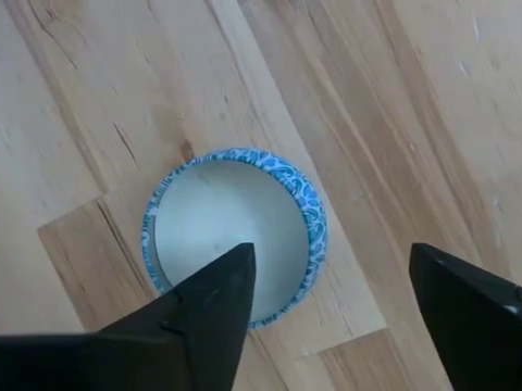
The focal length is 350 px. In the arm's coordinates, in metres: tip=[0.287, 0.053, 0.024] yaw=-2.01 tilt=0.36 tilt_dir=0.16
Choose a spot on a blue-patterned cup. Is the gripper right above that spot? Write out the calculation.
Blue-patterned cup: pixel (237, 197)
Spot straight below the gripper: (350, 236)
Gap right in the image ≈ -0.033 m
Gap up in the image ≈ 0.018 m
Image right, in the arm's axes = (cos(yaw), sin(yaw)) = (cos(-2.01), sin(-2.01)) = (-0.425, -0.905)
Image up, in the arm's axes = (-sin(yaw), cos(yaw)) = (0.905, -0.425)
Move = gap right × image right + gap up × image up = -0.033 × (-0.425, -0.905) + 0.018 × (0.905, -0.425) = (0.030, 0.022) m
New position = tip + move = (0.287, 0.053) + (0.030, 0.022) = (0.317, 0.075) m
Length of the move = √(0.030² + 0.022²) = 0.037 m
Lined up (within 0.02 m)? 0.037 ≥ 0.02, so no
